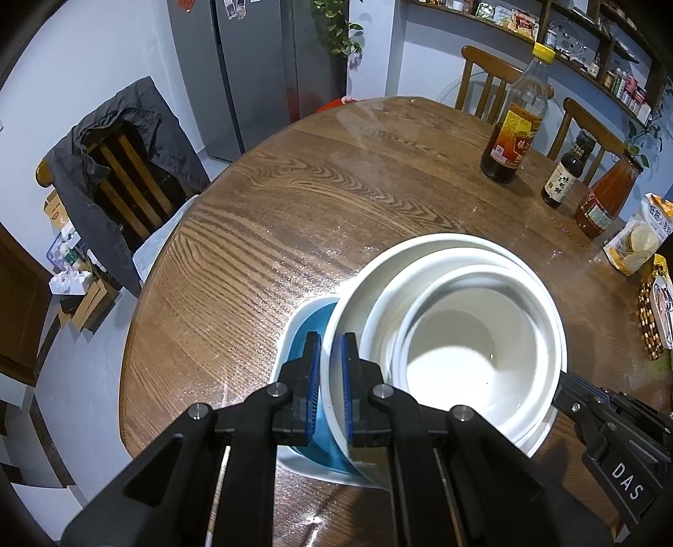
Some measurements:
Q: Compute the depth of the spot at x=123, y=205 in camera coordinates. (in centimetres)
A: roughly 56.7 centimetres
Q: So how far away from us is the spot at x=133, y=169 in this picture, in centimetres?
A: roughly 55.8 centimetres
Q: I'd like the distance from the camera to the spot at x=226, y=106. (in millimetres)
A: roughly 1106 millimetres
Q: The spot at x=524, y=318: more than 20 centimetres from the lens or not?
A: no
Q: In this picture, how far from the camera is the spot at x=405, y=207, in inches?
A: roughly 11.8 inches
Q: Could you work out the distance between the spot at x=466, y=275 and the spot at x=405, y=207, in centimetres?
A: roughly 21.2 centimetres
